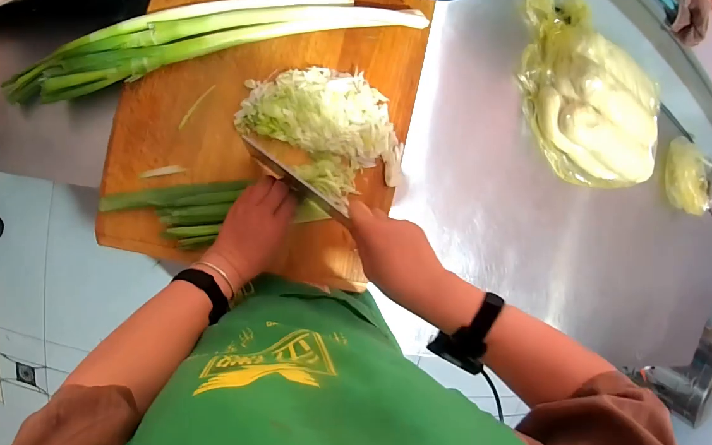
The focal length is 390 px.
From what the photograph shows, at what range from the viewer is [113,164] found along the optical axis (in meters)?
0.470

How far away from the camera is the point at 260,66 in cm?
51.6

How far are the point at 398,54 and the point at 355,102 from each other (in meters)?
0.120

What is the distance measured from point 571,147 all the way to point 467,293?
1.561 ft

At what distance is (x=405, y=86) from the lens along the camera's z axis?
0.583 metres

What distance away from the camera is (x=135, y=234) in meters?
0.488

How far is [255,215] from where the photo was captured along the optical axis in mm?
468

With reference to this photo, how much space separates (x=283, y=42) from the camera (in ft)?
1.706

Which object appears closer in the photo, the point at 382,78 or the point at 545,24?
the point at 382,78

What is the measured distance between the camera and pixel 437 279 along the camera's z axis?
38.8 centimetres

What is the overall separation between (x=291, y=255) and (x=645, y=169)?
815 millimetres

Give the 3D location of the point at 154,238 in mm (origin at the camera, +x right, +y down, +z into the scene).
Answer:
(-283, 18, 498)

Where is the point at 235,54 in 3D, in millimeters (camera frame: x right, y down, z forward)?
(-166, -245, 502)

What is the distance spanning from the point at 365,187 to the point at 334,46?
0.222 m

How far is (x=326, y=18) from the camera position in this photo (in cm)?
50.6

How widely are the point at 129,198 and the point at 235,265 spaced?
190 millimetres

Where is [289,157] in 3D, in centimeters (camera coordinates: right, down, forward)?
(-9.4, -9.4, 54.7)

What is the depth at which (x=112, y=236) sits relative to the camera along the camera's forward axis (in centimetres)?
48.1

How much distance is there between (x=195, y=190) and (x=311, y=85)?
219mm
